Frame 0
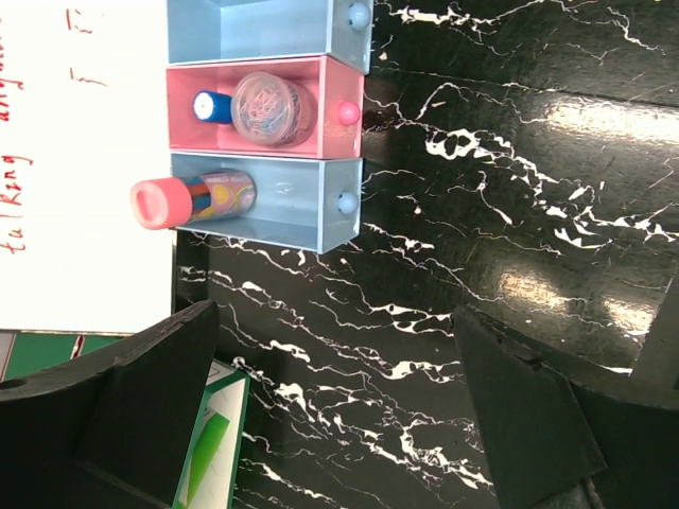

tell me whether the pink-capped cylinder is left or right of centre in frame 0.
Left
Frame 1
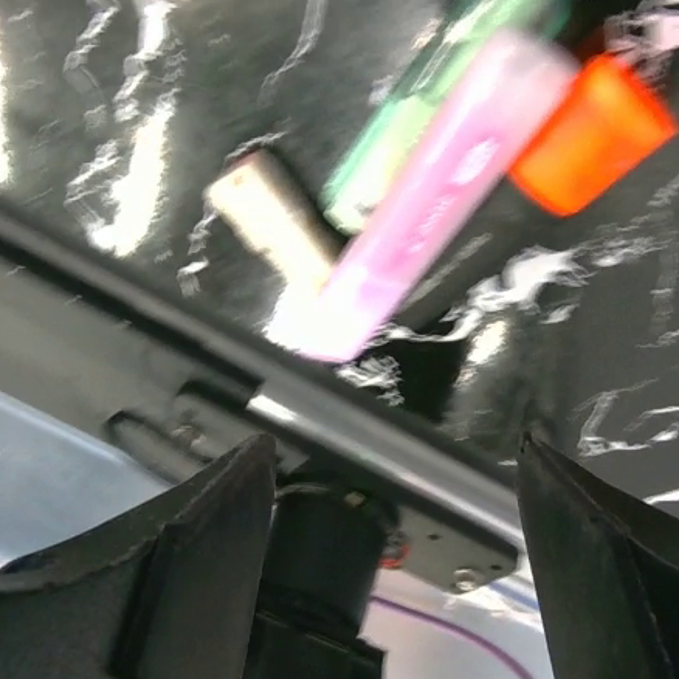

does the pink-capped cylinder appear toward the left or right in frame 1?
Right
